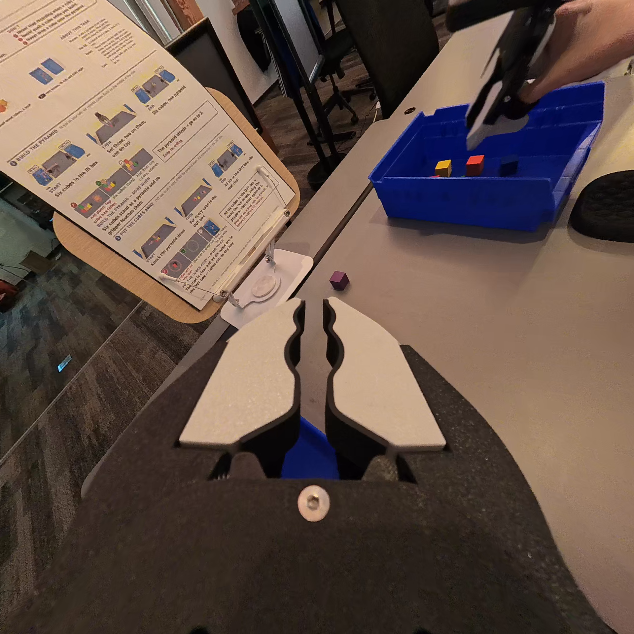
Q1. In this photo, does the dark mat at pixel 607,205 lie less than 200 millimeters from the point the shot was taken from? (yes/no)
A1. no

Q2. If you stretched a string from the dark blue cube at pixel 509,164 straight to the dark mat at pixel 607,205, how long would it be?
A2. 172 millimeters

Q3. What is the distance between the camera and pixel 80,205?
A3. 349 millimeters

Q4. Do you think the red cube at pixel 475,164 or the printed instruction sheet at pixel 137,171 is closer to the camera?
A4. the printed instruction sheet

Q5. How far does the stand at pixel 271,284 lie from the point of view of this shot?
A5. 608 millimeters

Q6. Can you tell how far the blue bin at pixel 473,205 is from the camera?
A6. 431 millimeters

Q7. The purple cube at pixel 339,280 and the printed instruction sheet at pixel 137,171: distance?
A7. 352 millimeters

